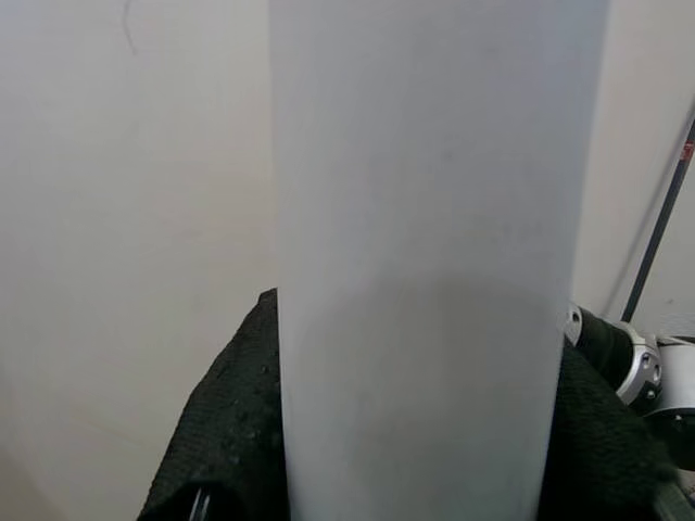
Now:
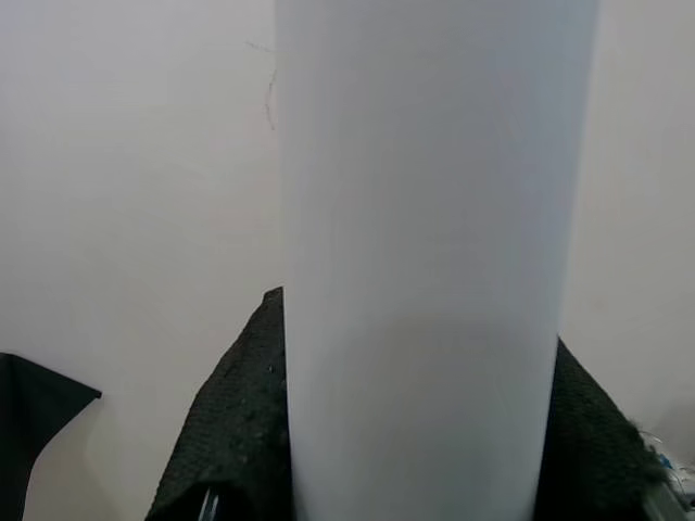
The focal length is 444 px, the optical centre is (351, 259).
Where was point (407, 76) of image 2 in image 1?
out of view
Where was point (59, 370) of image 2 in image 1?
out of view
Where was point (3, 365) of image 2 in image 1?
out of view
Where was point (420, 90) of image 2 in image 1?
out of view
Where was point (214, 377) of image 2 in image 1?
on the gripper
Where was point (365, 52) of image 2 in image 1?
out of view
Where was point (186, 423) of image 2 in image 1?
on the gripper
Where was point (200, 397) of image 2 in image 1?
on the gripper
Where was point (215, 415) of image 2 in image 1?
on the gripper
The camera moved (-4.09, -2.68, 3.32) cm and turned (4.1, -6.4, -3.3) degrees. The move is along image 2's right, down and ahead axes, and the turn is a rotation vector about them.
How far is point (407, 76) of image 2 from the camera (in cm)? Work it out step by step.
Match in image 1: out of view, so can't triangulate
Depth ~ 5.3 cm
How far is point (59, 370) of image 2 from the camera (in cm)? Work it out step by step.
Match in image 1: out of view, so can't triangulate
Depth ~ 52.3 cm
